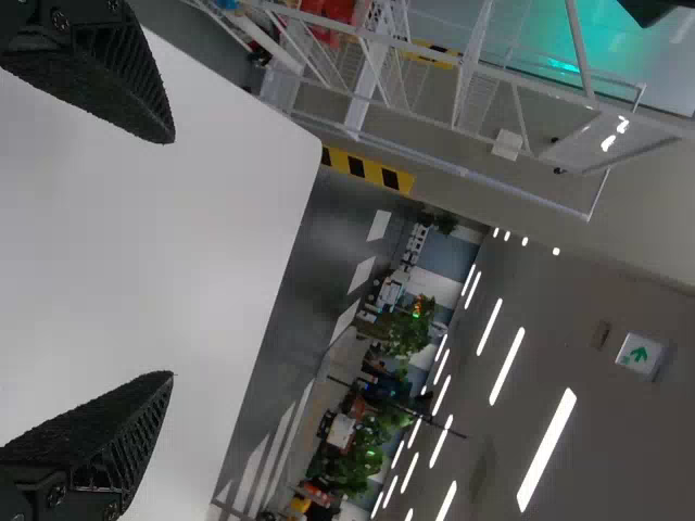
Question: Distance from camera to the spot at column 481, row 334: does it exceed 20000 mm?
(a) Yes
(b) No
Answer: (b)

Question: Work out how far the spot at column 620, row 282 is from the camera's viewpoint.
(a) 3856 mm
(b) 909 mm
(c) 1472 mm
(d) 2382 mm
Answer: (a)

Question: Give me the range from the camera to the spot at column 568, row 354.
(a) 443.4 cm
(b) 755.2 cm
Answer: (a)

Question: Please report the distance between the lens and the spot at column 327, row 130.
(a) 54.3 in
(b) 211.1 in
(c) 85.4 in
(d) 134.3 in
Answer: (c)

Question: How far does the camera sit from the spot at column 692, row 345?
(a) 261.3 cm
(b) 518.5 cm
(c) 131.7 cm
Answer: (a)

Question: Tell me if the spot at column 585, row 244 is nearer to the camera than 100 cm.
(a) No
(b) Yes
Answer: (a)

